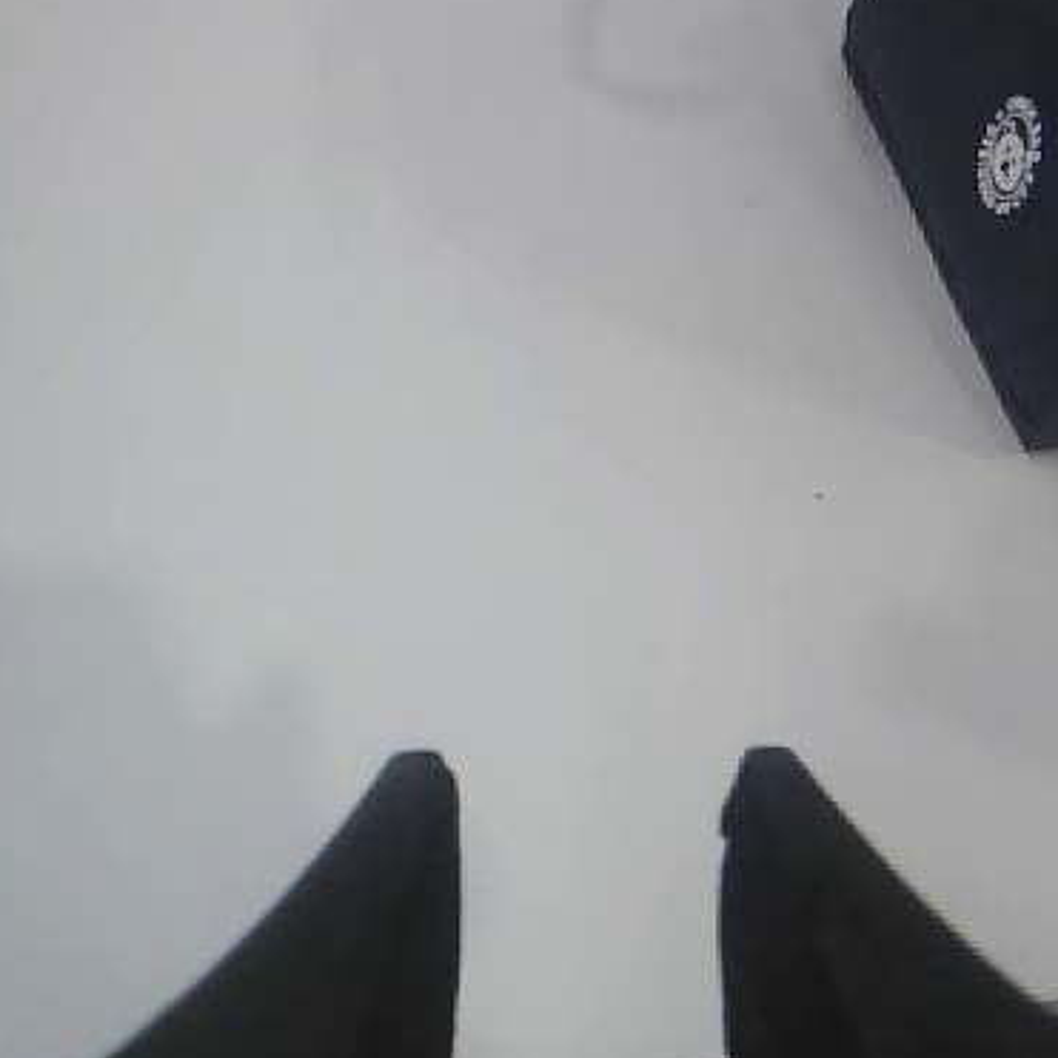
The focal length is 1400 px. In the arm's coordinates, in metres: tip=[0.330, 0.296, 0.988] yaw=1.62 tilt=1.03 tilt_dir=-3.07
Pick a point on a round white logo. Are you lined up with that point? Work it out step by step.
Round white logo: pixel (1008, 155)
Spot straight below the gripper: below the picture
Error right in the picture ≈ 0.127 m
Error up in the picture ≈ 0.301 m
Picture right, in the arm's axes = (cos(yaw), sin(yaw)) = (cos(1.62), sin(1.62)) = (-0.049, 0.999)
Picture up, in the arm's axes = (-sin(yaw), cos(yaw)) = (-0.999, -0.049)
Move = error right * picture right + error up * picture up = 0.127 * (-0.049, 0.999) + 0.301 * (-0.999, -0.049) = (-0.307, 0.112) m
New position = tip + move = (0.330, 0.296) + (-0.307, 0.112) = (0.023, 0.408) m
Length of the move = sqrt((-0.307)^2 + 0.112^2) = 0.327 m
Lined up (within 0.02 m)? 0.327 >= 0.02, so no
